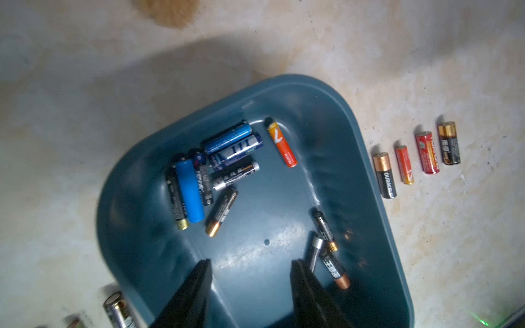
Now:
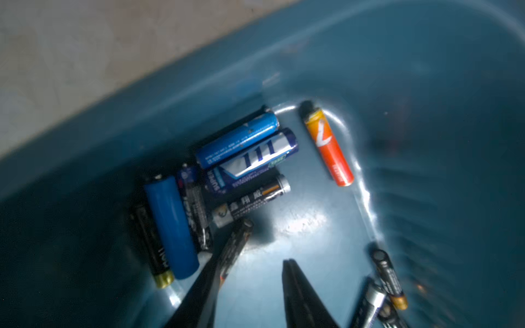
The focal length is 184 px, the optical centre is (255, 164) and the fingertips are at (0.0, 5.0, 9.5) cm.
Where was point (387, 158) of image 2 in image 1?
[314, 151]
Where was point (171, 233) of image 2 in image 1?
[188, 193]
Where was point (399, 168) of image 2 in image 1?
[318, 155]
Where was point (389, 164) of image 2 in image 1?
[316, 155]
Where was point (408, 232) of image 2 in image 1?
[331, 196]
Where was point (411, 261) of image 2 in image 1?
[338, 217]
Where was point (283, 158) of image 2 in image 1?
[254, 149]
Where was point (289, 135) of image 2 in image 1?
[257, 136]
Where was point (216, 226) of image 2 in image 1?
[215, 189]
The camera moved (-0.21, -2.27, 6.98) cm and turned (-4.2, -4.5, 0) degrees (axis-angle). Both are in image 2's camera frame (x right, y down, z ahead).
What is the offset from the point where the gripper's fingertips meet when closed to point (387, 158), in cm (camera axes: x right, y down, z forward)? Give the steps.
Same point in image 1: (314, 151)
Lens distortion: small
Corrected for the turn = (314, 151) rotated by (4.2, 4.5, 0) degrees = (331, 137)
Disparity in x = 331 - 387 = -56 px
Pixels from centre = 331 - 255 = 76 px
Depth = (focal length · move right - pixels from centre · move ahead) / disparity = (184 · (-0.21) - 76 · 6.98) / (-56) = (-38.64 - 530.48) / (-56) = -569.12 / (-56) = 10.2 cm
Right of the camera = (x - centre x) · depth / focal length = (387 - 255) · 10.2 / 184 = 7.3 cm
Down from the camera = (y - centre y) · depth / focal length = (158 - 164) · 10.2 / 184 = -0.3 cm
Offset = (right, down, depth) - fingertips = (7.3, -0.3, 10.2) - (0.0, 5.0, 9.5) = (7.3, -5.3, 0.7) cm
If I closed now, would that point be between the fingertips? no
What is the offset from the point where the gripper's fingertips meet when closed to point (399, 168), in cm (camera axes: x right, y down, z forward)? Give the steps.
Same point in image 1: (318, 155)
Lens distortion: small
Corrected for the turn = (318, 155) rotated by (4.2, 4.5, 0) degrees = (335, 141)
Disparity in x = 335 - 399 = -64 px
Pixels from centre = 335 - 255 = 80 px
Depth = (focal length · move right - pixels from centre · move ahead) / disparity = (184 · (-0.21) - 80 · 6.98) / (-64) = (-38.64 - 558.4) / (-64) = -597.04 / (-64) = 9.3 cm
Right of the camera = (x - centre x) · depth / focal length = (399 - 255) · 9.3 / 184 = 7.3 cm
Down from the camera = (y - centre y) · depth / focal length = (168 - 164) · 9.3 / 184 = 0.2 cm
Offset = (right, down, depth) - fingertips = (7.3, 0.2, 9.3) - (0.0, 5.0, 9.5) = (7.3, -4.8, -0.2) cm
If I closed now, would that point be between the fingertips? no
